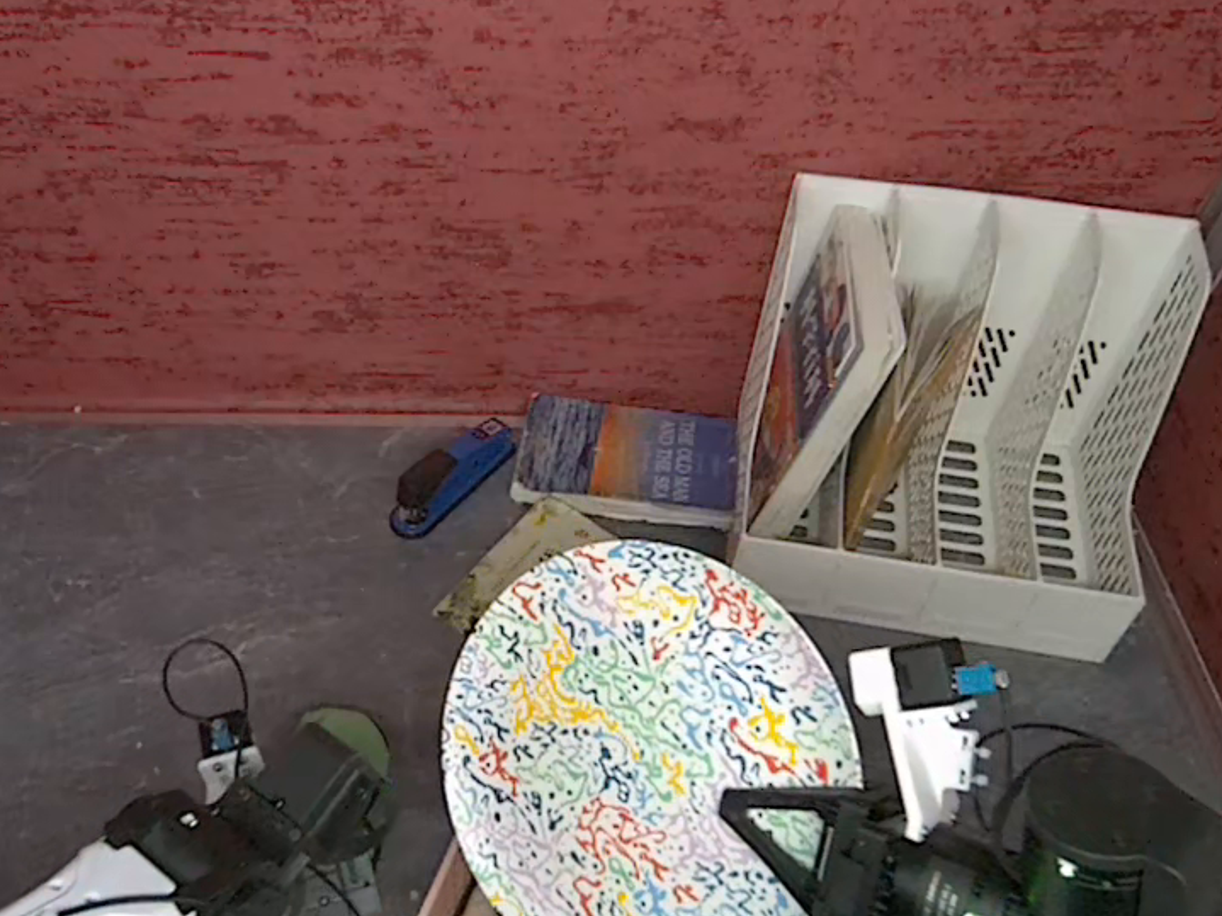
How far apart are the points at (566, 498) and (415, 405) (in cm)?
20.6
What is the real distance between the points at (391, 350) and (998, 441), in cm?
59.5
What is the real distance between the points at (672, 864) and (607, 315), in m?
0.634
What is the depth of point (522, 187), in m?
1.054
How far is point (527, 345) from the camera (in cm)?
119.5
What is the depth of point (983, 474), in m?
1.192
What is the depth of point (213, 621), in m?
1.082
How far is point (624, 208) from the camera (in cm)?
107.5
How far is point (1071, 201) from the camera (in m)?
1.044
